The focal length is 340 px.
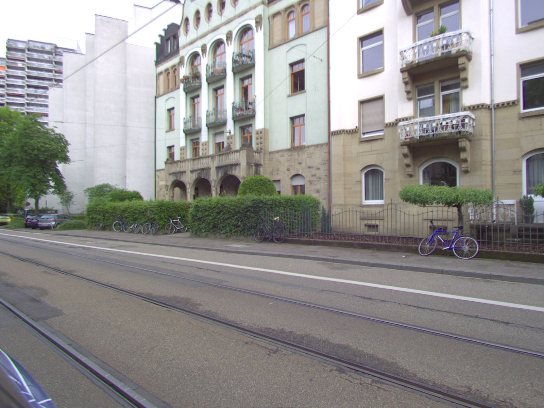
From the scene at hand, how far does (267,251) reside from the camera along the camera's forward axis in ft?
39.5

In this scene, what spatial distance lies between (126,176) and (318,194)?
102 feet

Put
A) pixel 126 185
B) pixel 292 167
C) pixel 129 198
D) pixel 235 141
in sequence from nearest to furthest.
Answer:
1. pixel 292 167
2. pixel 235 141
3. pixel 129 198
4. pixel 126 185

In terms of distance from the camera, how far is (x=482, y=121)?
14.2m

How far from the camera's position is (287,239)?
14075mm

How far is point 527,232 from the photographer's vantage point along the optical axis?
431 inches

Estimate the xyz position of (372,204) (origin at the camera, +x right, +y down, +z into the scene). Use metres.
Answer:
(5.50, 0.04, 18.28)

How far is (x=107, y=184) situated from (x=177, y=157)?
17.8 meters

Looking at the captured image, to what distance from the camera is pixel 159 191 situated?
32.7 meters

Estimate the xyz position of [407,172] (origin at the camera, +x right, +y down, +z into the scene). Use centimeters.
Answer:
(656, -147, 1619)

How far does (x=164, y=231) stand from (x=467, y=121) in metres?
17.1

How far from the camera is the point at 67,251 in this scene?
13.5 m

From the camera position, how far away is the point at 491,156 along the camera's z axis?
14.3m

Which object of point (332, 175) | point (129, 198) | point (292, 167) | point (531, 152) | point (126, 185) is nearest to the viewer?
point (531, 152)

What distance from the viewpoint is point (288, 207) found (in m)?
16.6

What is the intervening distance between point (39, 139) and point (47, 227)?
1194cm

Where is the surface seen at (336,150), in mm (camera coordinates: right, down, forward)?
(3703, -3000, 19263)

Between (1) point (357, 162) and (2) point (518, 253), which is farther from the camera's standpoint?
(1) point (357, 162)

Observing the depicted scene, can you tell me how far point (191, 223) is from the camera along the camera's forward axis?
73.8 feet

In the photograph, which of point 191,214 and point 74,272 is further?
point 191,214

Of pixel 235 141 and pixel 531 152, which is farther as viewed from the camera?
pixel 235 141

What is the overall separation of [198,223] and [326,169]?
7.98 m

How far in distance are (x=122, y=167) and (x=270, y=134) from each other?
28.6 meters
